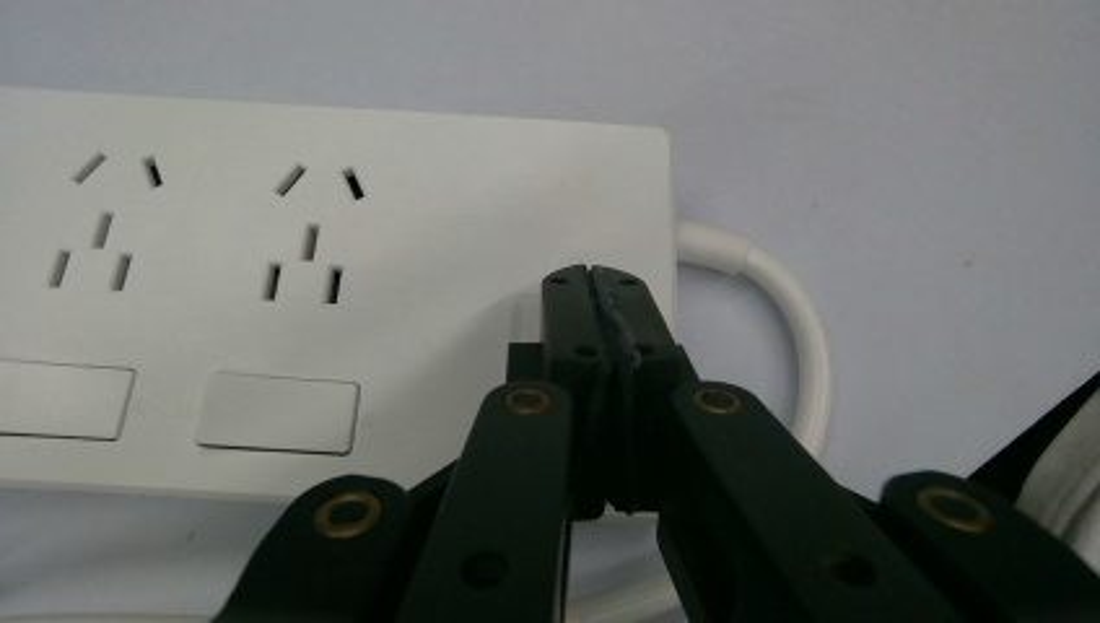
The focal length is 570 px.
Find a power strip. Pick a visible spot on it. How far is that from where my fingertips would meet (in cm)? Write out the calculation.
Where the fingertips would meet: at (600, 321), depth ≈ 11.2 cm
Power strip: at (325, 260), depth ≈ 11.6 cm
Ahead = object depth - fingertip depth = 11.6 - 11.2 = 0.4 cm
Right of the fingertips ≈ -5.6 cm
Down from the fingertips ≈ -1.3 cm
Distance = √(ahead² + right² + down²) = √(0.4² + (-5.6)² + (-1.3)²) = 5.8 cm
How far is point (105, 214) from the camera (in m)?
0.12
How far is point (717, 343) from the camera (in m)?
0.14
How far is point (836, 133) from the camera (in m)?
0.16
